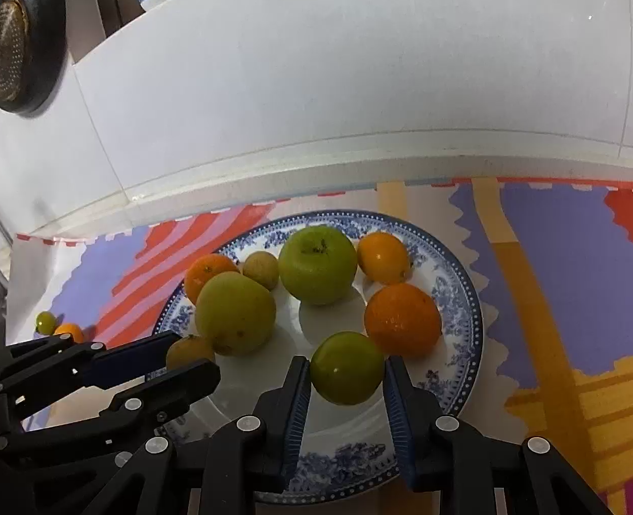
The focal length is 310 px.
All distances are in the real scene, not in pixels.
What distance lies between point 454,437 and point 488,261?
166mm

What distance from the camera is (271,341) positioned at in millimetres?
188

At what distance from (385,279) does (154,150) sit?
0.29 metres

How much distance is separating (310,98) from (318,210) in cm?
10.2

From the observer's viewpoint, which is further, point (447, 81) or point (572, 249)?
point (447, 81)

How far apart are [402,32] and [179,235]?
0.970 feet

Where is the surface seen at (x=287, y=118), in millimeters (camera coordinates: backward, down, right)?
(-266, -127, -28)

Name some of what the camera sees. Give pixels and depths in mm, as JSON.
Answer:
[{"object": "small green fruit", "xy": [347, 367], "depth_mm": 108}]

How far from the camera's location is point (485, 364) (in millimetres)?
145

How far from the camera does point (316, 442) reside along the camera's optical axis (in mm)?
130

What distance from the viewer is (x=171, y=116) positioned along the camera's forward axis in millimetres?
274

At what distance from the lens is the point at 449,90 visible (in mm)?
223

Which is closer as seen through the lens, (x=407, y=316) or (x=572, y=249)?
(x=407, y=316)

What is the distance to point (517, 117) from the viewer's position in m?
0.22

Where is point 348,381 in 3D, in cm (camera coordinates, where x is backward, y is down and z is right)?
(-10.7, 4.5, 1.1)

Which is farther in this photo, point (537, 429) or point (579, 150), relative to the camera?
point (579, 150)

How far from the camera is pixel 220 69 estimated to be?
0.782ft

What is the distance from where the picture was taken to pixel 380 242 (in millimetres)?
195
